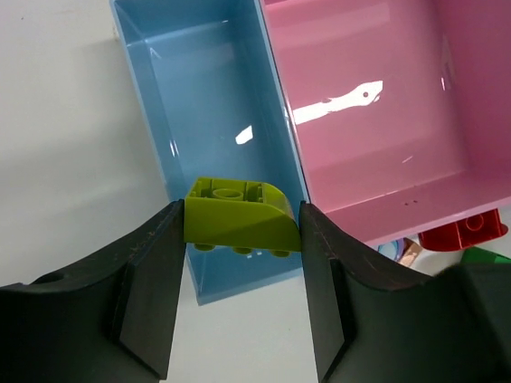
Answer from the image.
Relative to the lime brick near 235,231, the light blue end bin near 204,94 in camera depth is farther.
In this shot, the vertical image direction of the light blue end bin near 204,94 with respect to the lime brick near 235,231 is up.
